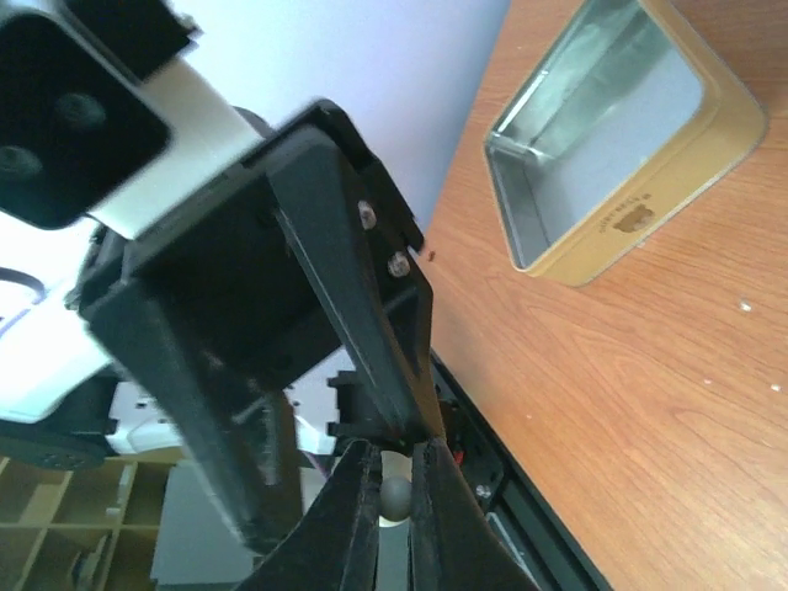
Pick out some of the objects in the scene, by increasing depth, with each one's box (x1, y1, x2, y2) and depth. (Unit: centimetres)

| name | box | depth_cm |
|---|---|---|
| wooden compartment shelf | [103, 528, 156, 591] | 292.8 |
| wooden compartment shelf | [123, 464, 170, 526] | 302.3 |

